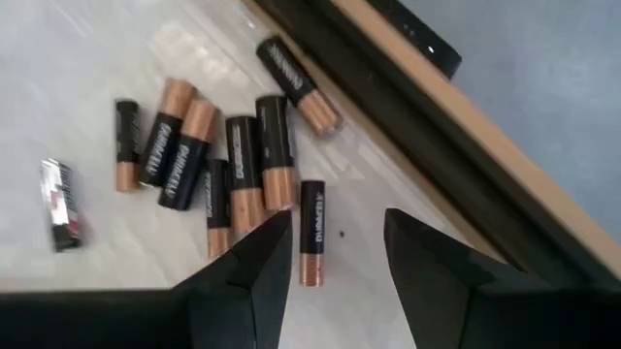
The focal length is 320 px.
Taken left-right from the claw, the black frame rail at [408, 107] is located 0.028 m to the right.
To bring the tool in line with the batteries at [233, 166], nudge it left.
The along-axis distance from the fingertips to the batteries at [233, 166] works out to 0.030 m.
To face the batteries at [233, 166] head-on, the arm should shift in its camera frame up.
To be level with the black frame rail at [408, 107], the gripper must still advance 0.031 m.
